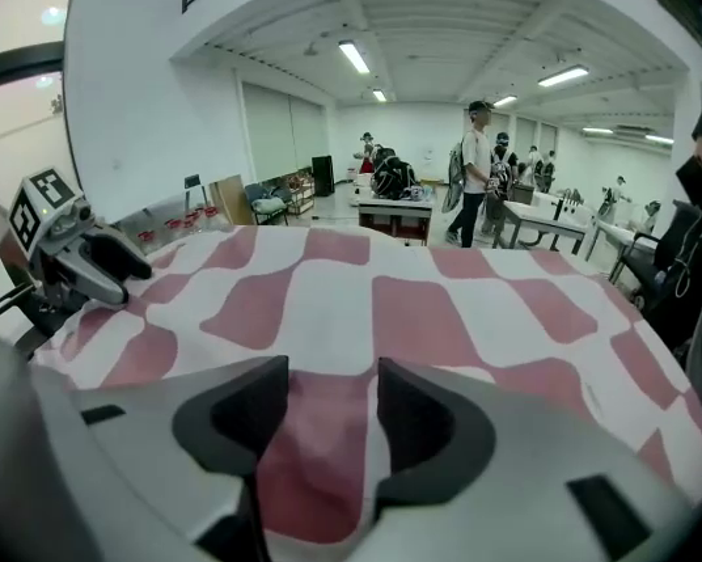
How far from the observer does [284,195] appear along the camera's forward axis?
3.059 metres

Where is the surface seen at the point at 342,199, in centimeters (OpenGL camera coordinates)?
(-18.9, 197.6, -456.1)

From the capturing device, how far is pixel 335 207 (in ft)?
13.204

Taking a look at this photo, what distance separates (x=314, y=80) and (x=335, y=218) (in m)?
3.514

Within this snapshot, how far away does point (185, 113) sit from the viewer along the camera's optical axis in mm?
1409

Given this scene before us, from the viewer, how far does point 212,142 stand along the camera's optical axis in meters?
1.934

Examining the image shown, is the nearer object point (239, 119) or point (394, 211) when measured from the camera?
point (394, 211)

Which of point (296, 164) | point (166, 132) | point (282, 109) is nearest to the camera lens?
point (166, 132)

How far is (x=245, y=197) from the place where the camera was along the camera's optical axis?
270.9 centimetres

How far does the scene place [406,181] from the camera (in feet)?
4.627

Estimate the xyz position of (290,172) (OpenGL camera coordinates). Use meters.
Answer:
(-1.388, 2.519, -4.040)

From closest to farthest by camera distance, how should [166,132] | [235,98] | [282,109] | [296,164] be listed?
[166,132], [235,98], [282,109], [296,164]

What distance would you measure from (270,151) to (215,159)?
1.507 m

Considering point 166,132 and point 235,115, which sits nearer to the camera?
point 166,132

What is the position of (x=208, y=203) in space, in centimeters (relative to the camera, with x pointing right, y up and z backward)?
(-182.1, 97.8, -205.3)

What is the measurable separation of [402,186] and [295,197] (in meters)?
2.824

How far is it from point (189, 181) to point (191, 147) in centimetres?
81.0

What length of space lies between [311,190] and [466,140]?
3675 mm

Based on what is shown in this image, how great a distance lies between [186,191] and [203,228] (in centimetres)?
42.2

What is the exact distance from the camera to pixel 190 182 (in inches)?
57.27

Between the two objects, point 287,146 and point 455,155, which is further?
point 287,146

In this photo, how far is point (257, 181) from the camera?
9.943 feet

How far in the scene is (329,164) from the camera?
4.616 m
